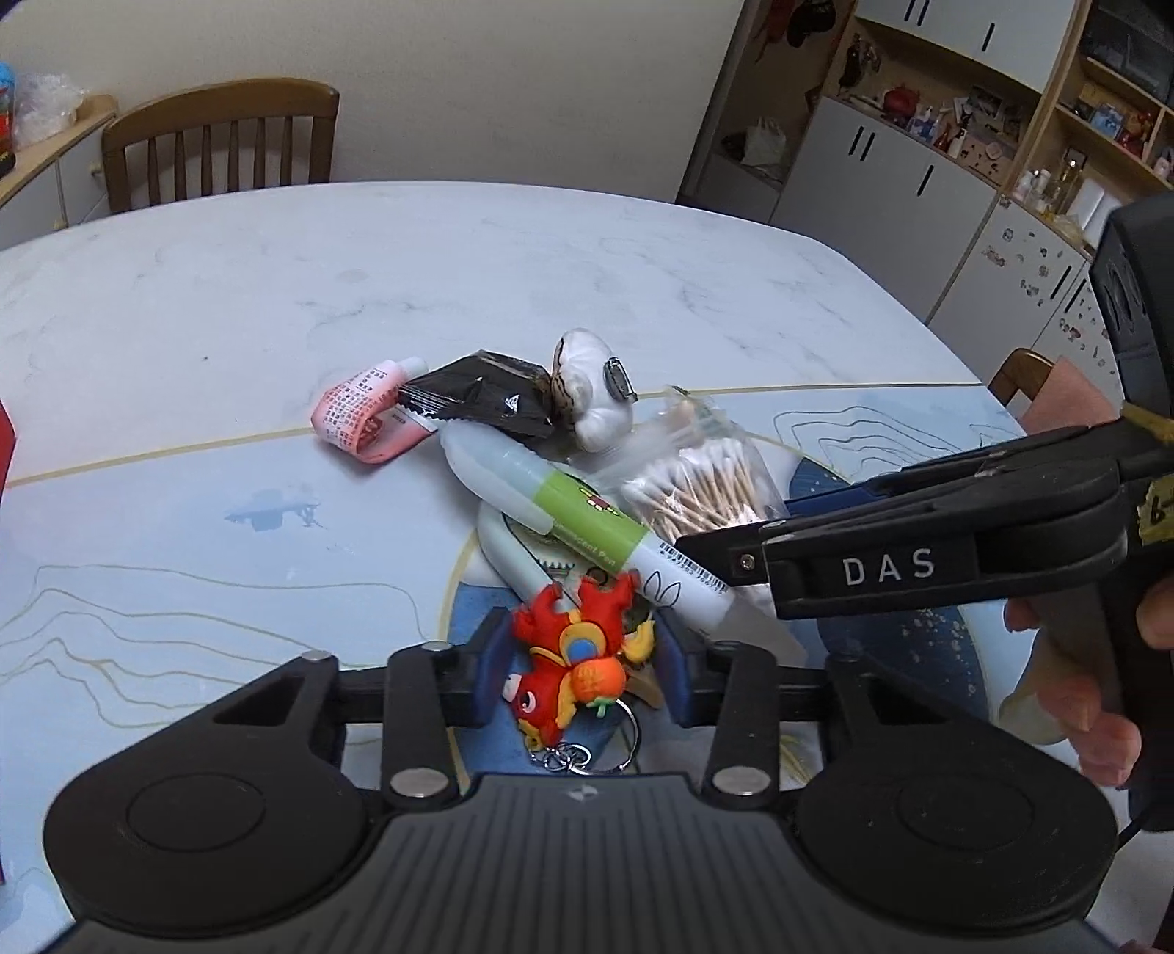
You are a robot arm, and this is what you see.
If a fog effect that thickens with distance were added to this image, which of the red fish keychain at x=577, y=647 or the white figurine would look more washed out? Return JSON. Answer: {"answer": "the white figurine"}
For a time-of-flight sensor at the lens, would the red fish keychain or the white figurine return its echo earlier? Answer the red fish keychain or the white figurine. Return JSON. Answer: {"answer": "the red fish keychain"}
